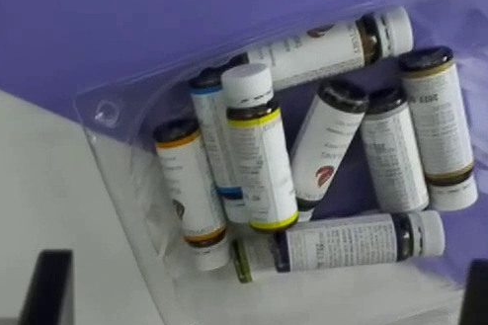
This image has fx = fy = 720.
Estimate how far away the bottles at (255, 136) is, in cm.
33.7
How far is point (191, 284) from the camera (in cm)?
40.1
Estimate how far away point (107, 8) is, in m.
0.349
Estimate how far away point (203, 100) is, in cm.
33.9
